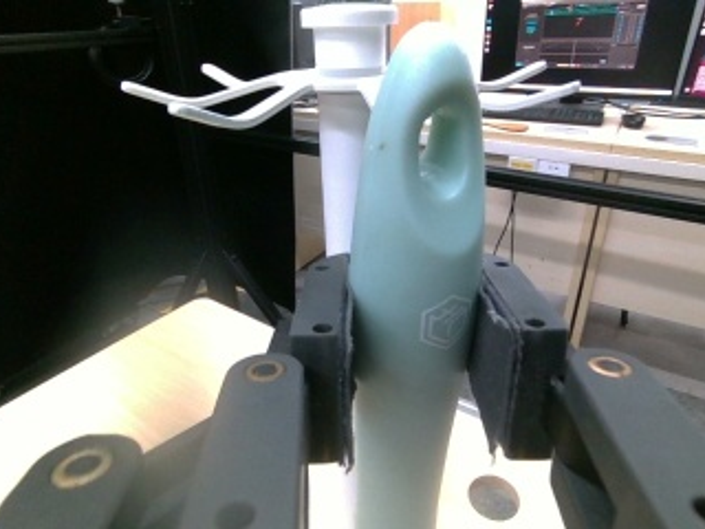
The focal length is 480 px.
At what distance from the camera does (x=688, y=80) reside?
1351 millimetres

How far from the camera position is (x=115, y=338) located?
5.667 feet

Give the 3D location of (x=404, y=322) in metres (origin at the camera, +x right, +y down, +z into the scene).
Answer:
(0.010, 0.011, 0.088)

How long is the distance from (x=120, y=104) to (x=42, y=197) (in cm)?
36.2

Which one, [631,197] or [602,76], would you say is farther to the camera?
[602,76]

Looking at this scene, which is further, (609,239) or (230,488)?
(609,239)

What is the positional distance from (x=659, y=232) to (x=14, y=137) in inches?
68.51

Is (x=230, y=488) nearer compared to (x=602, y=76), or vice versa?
(x=230, y=488)

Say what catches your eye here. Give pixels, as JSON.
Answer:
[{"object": "hooks", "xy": [232, 93]}]

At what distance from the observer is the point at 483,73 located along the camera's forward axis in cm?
167.0

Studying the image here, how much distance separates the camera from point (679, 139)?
4.042ft

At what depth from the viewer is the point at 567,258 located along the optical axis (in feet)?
4.633

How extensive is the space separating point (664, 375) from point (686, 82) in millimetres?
890

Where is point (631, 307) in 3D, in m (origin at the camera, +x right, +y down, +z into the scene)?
(0.821, 0.127, 1.381)

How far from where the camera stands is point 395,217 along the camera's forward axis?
0.082 m

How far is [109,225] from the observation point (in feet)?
5.184

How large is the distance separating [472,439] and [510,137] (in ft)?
3.419

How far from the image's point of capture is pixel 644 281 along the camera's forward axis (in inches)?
52.28
